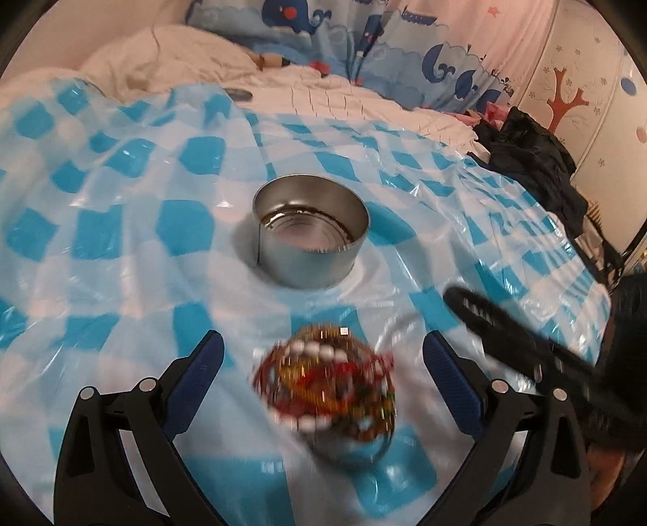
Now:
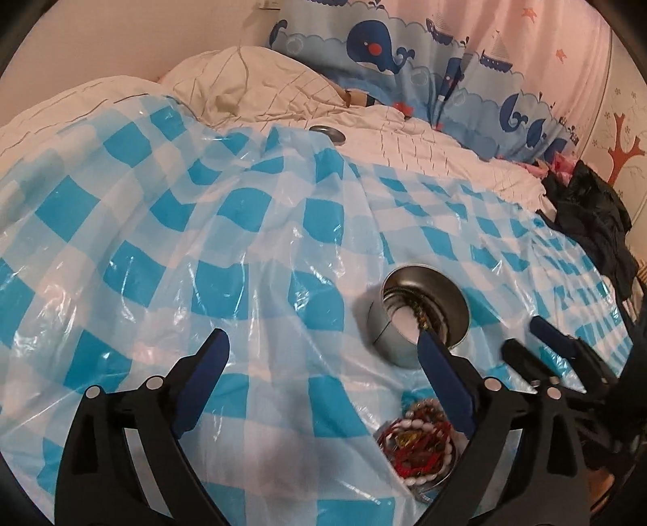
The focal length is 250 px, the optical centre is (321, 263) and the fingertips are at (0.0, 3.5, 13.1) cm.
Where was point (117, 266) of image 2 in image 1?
[19, 230]
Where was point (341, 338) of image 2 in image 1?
[211, 260]
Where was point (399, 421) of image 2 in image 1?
[279, 348]
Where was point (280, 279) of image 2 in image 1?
[149, 210]
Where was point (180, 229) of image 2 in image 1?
[75, 191]
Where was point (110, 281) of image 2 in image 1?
[12, 244]
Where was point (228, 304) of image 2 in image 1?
[103, 245]
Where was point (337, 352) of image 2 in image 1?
[205, 275]
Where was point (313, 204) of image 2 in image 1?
[194, 142]
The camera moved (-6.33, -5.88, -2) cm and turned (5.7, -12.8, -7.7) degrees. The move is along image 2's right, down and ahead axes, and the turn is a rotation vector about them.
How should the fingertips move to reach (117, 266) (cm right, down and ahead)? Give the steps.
Match in image 1: (19, 230)
Lens distortion: too large to triangulate
Estimated depth ≈ 17.6 cm
Right of the camera ≈ -19.2 cm
Down from the camera ≈ 0.3 cm
Offset = (right, down, depth) - fingertips = (-19.2, 0.3, 17.6) - (0.0, 3.5, 13.1) = (-19.2, -3.2, 4.5) cm
Between the fingers? no
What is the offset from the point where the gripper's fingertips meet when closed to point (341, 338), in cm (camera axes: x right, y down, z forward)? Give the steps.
Match in image 1: (211, 260)
Lens distortion: too large to triangulate
Estimated depth ≈ 21.4 cm
Right of the camera ≈ 1.8 cm
Down from the camera ≈ 6.7 cm
Offset = (right, down, depth) - fingertips = (1.8, 6.7, 21.4) - (0.0, 3.5, 13.1) = (1.8, 3.2, 8.3) cm
Between the fingers? no
